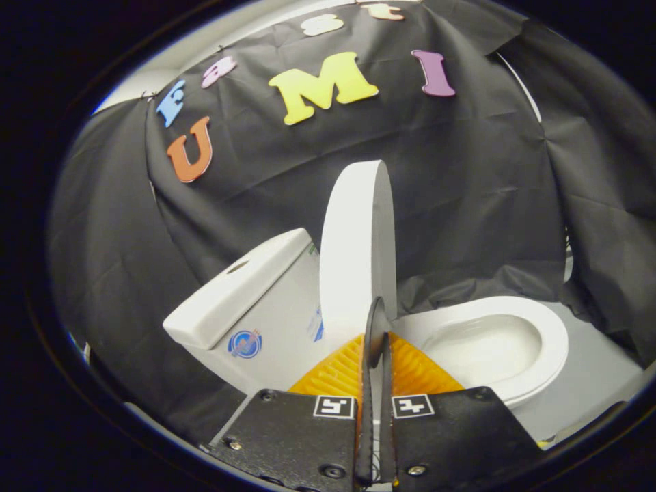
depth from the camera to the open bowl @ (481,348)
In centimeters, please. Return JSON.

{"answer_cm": 35.8}

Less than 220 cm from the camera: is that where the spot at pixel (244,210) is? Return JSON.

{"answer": true}

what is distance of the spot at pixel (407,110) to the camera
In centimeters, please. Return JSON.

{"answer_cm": 68.2}

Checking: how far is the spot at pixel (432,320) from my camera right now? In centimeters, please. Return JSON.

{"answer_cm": 42.3}

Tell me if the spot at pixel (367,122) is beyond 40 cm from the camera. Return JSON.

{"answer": true}

